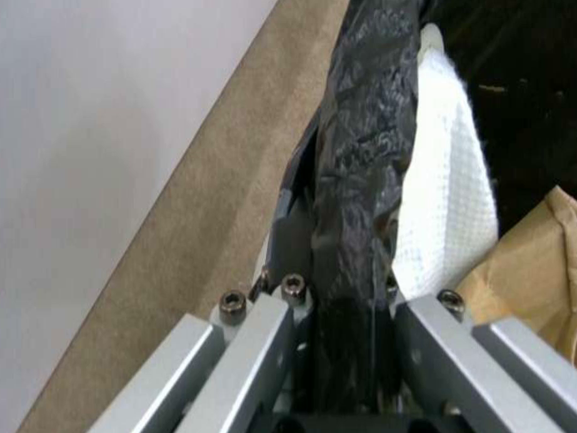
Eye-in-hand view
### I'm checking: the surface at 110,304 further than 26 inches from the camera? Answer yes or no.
No.

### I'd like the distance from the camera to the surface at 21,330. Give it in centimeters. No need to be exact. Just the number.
37

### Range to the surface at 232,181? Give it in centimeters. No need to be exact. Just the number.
61

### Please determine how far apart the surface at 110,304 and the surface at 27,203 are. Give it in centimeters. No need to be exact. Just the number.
21

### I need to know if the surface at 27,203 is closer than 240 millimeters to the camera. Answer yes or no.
No.

